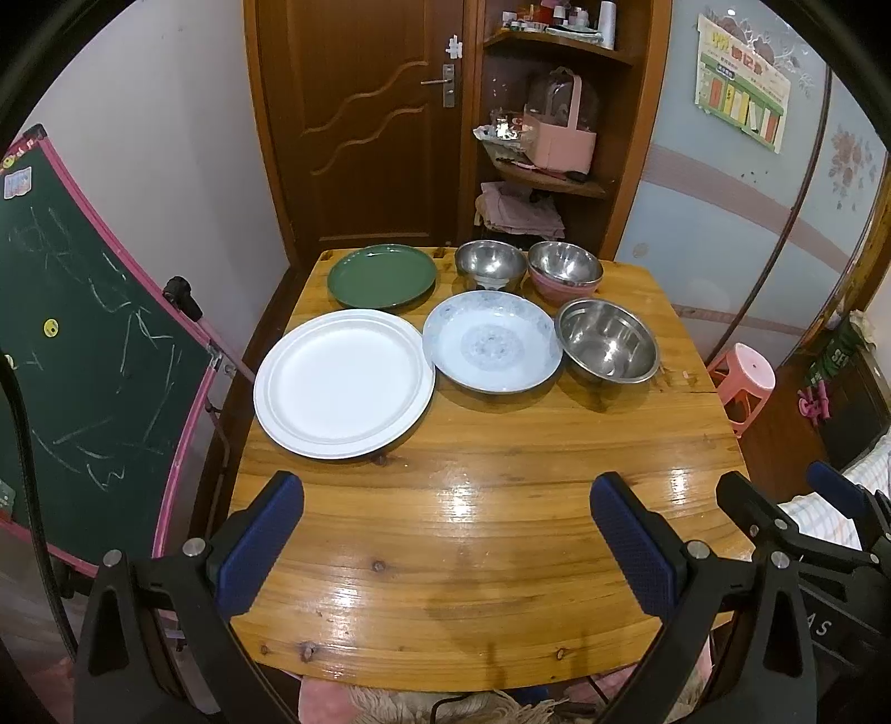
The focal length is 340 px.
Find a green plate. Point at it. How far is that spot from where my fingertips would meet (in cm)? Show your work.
Where the fingertips would meet: pixel (442, 467), depth ≈ 13.1 cm
Green plate: pixel (385, 275), depth ≈ 53.8 cm
Ahead = object depth - fingertip depth = 53.8 - 13.1 = 40.7 cm
Right of the fingertips ≈ -9.5 cm
Down from the fingertips ≈ -20.3 cm
Total distance = √(ahead² + right² + down²) = √(40.7² + (-9.5)² + (-20.3)²) = 46.5 cm
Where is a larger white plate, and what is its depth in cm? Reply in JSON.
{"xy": [344, 383], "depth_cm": 41.3}
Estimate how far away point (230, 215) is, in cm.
98.4
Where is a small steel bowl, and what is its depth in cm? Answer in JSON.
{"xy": [487, 265], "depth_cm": 51.5}
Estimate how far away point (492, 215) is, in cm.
108.2
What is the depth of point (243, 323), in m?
1.19
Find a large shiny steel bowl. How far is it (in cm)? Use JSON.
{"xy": [605, 340], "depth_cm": 45.4}
